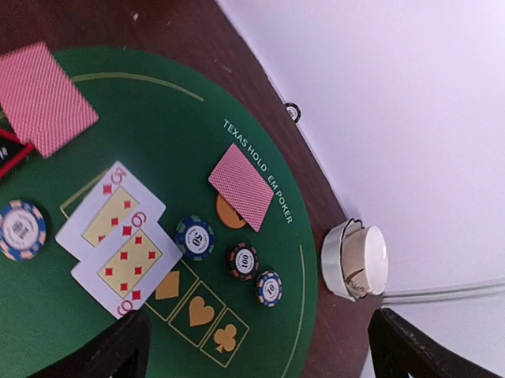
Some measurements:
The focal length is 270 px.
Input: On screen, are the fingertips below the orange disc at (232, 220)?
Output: Yep
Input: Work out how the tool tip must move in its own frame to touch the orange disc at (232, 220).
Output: 2.8 centimeters to the left, then 6.2 centimeters down, then 18.9 centimeters forward
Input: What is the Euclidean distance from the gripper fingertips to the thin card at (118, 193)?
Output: 17.3 centimeters
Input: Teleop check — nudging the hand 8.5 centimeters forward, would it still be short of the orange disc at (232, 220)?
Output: Yep
